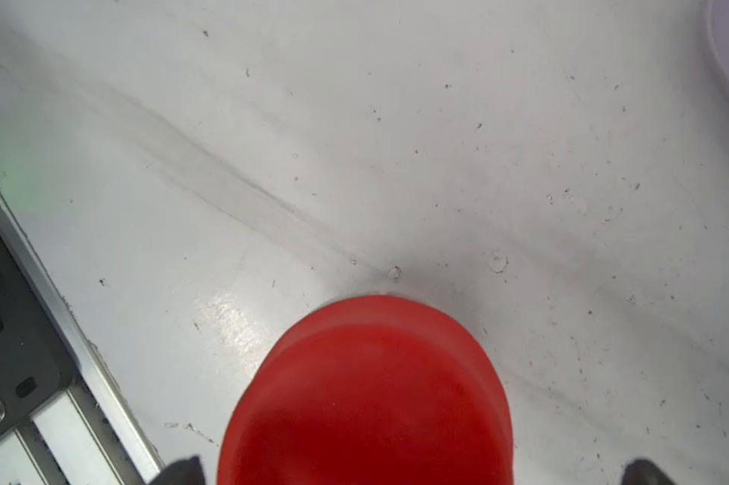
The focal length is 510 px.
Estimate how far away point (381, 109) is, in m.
0.246
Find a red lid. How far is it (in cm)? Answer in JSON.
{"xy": [363, 477], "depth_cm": 10.6}
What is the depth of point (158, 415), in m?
0.238
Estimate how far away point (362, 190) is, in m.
0.243
